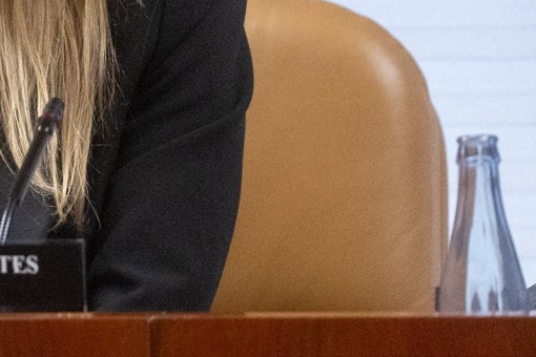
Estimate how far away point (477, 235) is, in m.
4.72
